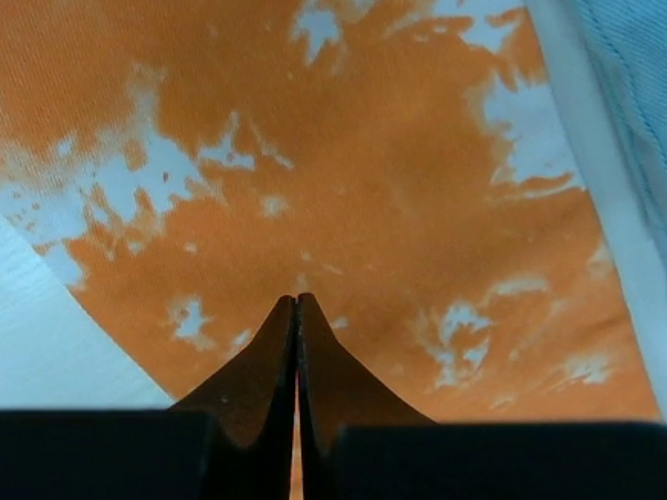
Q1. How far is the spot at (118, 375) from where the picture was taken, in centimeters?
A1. 19.3 centimeters

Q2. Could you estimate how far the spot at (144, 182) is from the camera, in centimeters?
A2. 16.3 centimeters

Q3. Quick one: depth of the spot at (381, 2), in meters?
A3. 0.160 meters

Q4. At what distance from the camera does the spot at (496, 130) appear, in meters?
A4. 0.192 meters

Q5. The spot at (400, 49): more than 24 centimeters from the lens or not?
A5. no

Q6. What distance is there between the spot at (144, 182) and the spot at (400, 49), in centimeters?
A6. 8.1 centimeters

